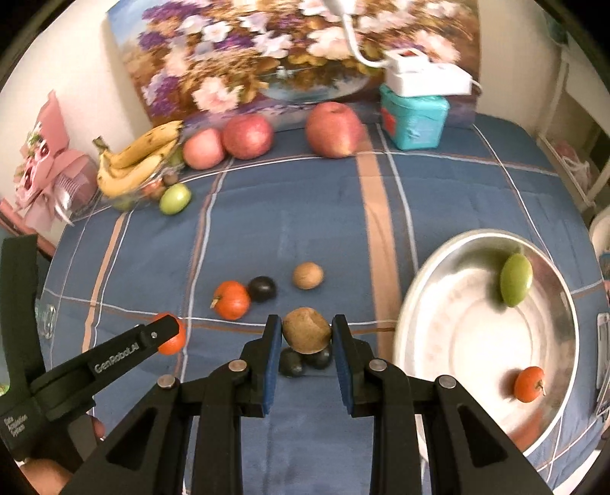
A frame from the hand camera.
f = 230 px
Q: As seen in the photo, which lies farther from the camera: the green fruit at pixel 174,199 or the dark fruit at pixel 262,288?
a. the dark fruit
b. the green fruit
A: b.
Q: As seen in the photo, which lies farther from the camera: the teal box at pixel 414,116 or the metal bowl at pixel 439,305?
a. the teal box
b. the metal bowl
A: a.
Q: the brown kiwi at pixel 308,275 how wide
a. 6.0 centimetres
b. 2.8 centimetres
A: b.
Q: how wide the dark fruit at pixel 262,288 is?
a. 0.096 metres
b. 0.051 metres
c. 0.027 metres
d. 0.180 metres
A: c.
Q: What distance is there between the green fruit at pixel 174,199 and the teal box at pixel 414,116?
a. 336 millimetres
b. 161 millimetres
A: a.
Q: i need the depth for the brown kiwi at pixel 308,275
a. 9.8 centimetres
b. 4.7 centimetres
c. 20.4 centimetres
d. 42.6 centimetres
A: c.
